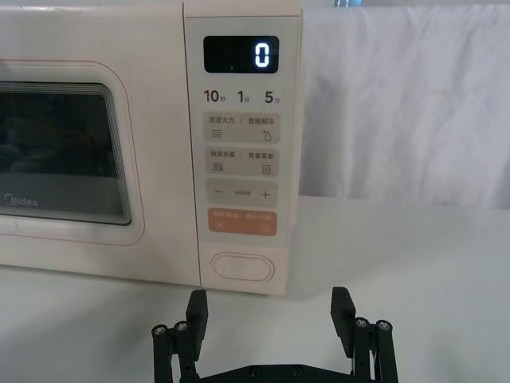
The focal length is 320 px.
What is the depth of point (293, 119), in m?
0.23
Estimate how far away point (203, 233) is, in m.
0.28
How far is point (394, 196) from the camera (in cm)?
59.8
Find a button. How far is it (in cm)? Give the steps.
Pixel: (241, 266)
Edge pixels: (210, 264), (274, 269)
Span in pixels = √((274 - 210)² + (269 - 264)²) = 64 px
Physical span ≈ 5.8 cm
Depth = focal length · physical span / span in pixels = 320 · 5.8 / 64 = 29.0 cm
